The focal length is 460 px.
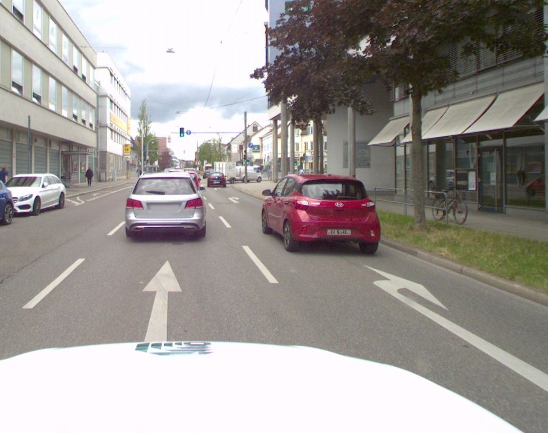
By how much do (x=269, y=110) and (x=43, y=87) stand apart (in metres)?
27.7

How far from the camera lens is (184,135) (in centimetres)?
4888

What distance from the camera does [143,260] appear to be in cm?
768

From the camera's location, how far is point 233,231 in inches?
447

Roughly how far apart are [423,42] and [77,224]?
9512 mm

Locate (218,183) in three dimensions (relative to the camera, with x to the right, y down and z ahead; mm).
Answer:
(-5263, -2862, 41871)

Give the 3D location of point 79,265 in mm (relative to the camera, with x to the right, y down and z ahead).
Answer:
(-3102, 805, 7006)

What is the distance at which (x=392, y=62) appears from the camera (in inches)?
458

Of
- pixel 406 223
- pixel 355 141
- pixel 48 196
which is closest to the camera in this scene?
pixel 406 223

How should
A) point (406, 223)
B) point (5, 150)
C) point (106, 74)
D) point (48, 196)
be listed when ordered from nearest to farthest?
point (406, 223) → point (48, 196) → point (5, 150) → point (106, 74)

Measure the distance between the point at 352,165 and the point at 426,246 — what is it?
776 inches

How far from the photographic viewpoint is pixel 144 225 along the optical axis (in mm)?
9197

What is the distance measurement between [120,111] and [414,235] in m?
58.0

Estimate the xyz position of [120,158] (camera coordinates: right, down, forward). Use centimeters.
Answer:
(-2155, -791, 6169)

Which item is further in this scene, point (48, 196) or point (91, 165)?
point (91, 165)

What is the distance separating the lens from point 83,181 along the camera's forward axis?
42.2m

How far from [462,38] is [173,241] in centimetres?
741

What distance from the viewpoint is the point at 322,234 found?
857cm

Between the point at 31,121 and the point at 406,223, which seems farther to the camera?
the point at 31,121

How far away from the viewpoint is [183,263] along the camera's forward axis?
747 centimetres

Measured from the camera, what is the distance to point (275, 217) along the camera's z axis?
10.5 metres

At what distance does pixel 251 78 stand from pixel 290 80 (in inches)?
118

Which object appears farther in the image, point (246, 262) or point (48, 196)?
point (48, 196)
